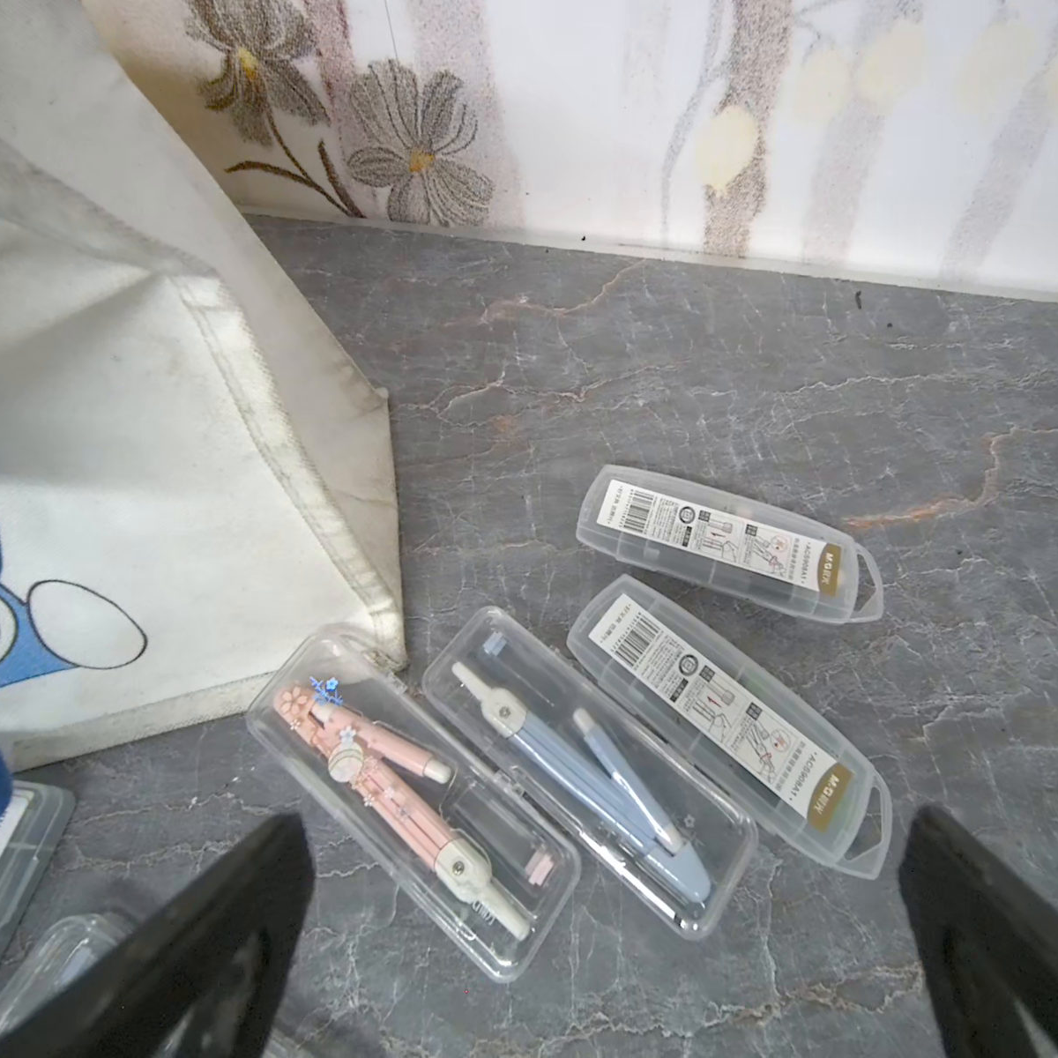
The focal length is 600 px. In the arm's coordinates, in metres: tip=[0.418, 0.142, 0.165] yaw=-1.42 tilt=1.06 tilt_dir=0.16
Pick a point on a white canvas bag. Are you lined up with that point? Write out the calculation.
White canvas bag: at (56, 367)
Where the gripper would land if it went straight down: (603, 909)
Offset right in the image ≈ -0.124 m
Offset up in the image ≈ 0.089 m
Image right, in the arm's axes = (cos(yaw), sin(yaw)) = (cos(-1.42), sin(-1.42)) = (0.150, -0.989)
Image up, in the arm's axes = (-sin(yaw), cos(yaw)) = (0.989, 0.150)
Move = offset right × image right + offset up × image up = -0.124 × (0.150, -0.989) + 0.089 × (0.989, 0.150) = (0.069, 0.136) m
New position = tip + move = (0.418, 0.142) + (0.069, 0.136) = (0.487, 0.278) m
Distance to move = √(0.069² + 0.136²) = 0.153 m
Lined up (within 0.02 m)? 0.153 ≥ 0.02, so no
